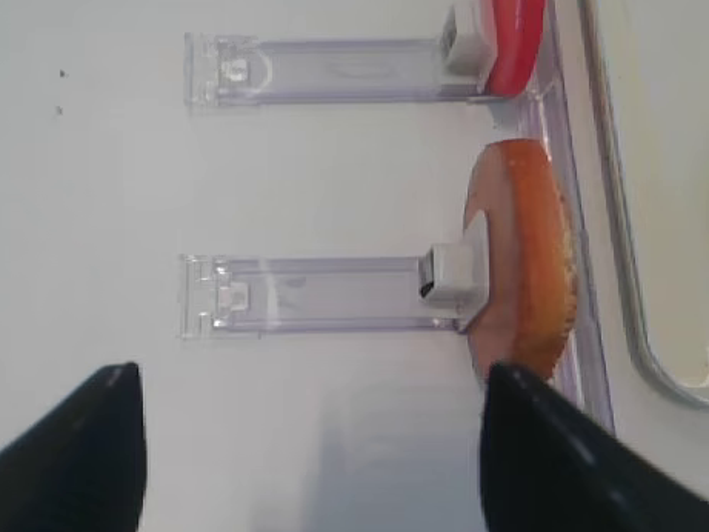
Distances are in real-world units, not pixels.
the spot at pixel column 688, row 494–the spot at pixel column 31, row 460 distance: 7cm
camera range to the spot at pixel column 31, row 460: 9cm
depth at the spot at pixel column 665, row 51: 39cm
